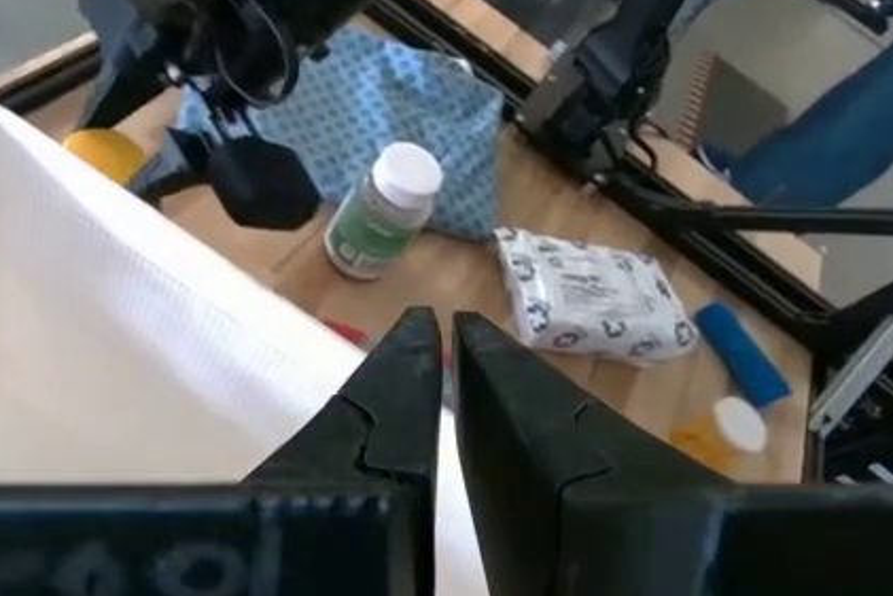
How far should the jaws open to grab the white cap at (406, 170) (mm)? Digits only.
50
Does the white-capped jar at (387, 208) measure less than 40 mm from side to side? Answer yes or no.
No
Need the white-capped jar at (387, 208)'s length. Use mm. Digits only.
119
